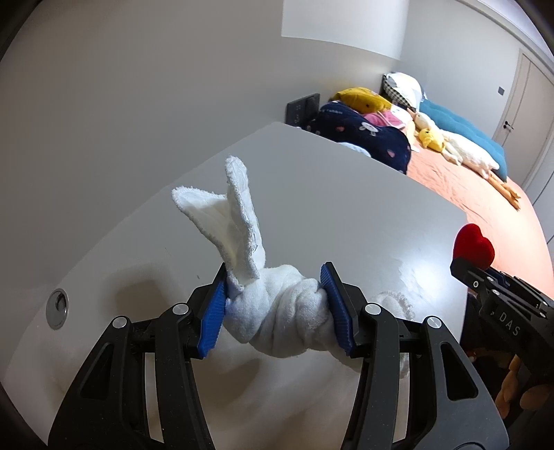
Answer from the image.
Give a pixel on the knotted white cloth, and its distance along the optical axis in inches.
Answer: (273,304), 3.8 in
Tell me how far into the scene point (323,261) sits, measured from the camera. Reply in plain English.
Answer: The depth is 9.8 in.
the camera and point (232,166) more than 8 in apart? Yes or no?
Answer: No
